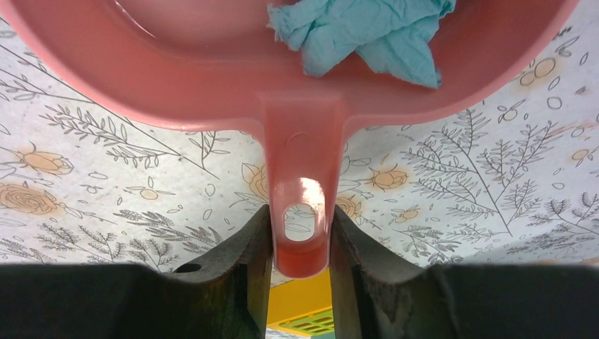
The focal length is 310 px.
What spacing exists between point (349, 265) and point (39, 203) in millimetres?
179

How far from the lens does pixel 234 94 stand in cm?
10.0

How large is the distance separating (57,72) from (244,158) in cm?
8.4

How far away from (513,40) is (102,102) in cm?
11.7

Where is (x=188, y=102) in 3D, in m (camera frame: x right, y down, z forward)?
(-0.036, -0.022, 0.096)

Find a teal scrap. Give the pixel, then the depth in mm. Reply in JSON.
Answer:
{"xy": [360, 34], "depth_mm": 90}

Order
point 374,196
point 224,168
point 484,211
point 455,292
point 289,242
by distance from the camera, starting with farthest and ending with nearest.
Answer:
point 484,211 → point 374,196 → point 224,168 → point 289,242 → point 455,292

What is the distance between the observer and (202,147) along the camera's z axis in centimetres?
14.3

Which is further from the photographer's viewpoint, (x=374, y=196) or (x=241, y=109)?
(x=374, y=196)

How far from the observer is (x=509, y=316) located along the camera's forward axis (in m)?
0.03

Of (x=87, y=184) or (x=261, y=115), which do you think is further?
(x=87, y=184)

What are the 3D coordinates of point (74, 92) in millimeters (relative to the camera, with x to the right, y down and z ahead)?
(-88, -31, 116)

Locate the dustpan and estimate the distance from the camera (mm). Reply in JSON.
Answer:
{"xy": [212, 85], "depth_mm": 102}

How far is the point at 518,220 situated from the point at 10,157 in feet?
1.01

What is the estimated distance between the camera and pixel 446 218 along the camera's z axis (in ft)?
0.69

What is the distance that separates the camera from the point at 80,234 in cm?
19.2

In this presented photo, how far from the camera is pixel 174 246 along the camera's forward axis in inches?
8.38

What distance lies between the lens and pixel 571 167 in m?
0.18

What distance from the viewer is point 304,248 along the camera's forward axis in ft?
0.43
